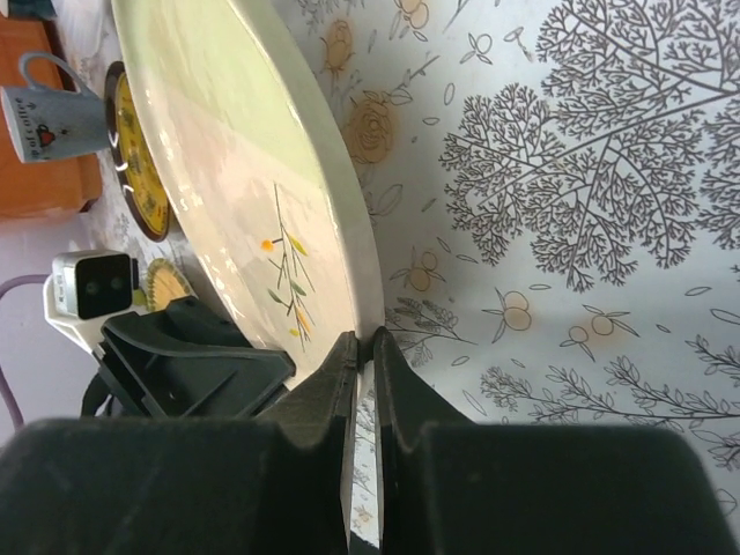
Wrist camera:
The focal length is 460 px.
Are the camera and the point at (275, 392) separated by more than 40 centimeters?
No

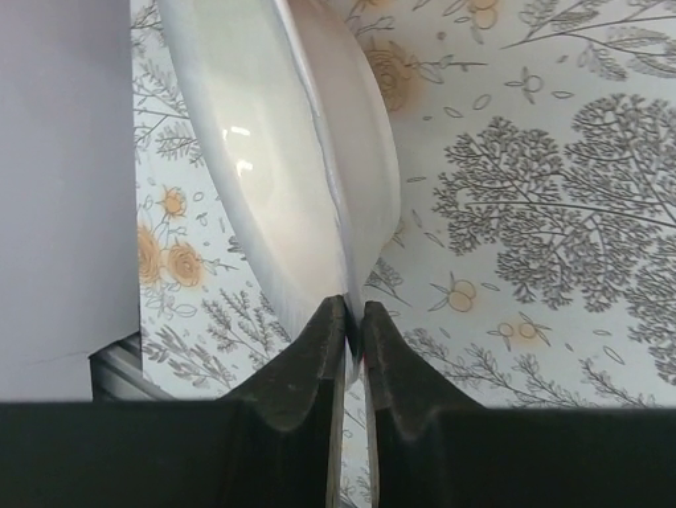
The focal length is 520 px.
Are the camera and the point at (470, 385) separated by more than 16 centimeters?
Yes

